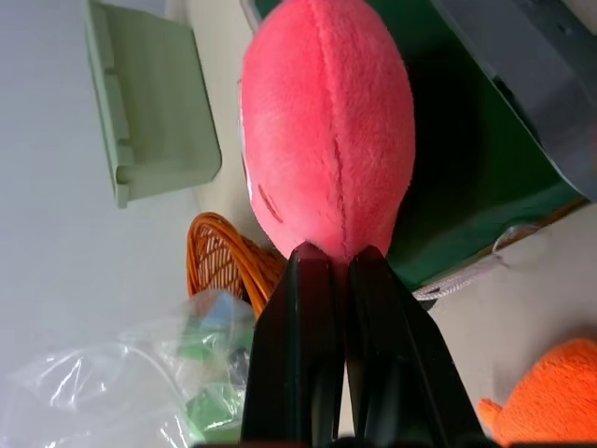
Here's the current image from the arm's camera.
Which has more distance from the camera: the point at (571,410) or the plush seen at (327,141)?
The point at (571,410).
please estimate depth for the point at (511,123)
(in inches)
3.7 inches.
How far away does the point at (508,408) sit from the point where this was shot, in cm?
15.4 centimetres.
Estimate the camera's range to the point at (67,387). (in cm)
31.8 centimetres.
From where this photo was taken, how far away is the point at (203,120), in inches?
20.9 inches.
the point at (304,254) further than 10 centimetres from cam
No.
